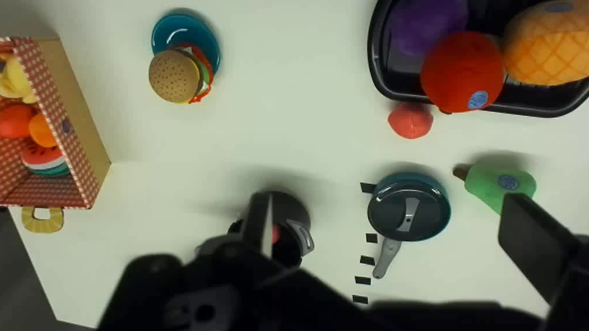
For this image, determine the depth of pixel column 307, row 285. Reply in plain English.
The image puts pixel column 307, row 285 at a depth of 95mm.

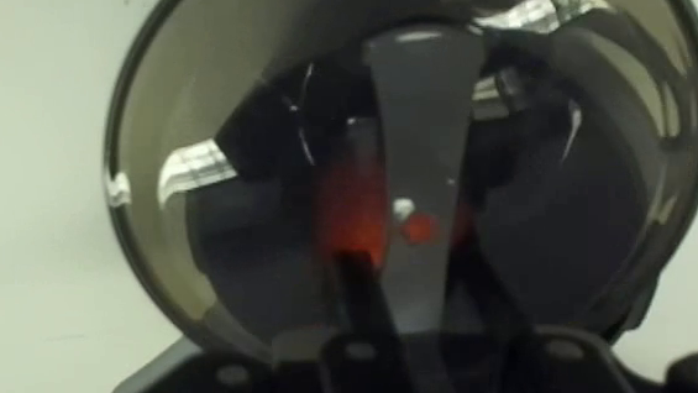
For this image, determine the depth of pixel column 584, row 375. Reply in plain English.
The image puts pixel column 584, row 375 at a depth of 125mm.

